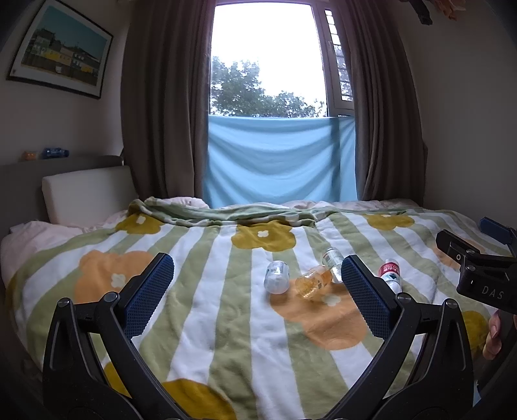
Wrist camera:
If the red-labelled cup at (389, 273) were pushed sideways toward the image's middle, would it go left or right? left
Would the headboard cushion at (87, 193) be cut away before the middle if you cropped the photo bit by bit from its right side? no
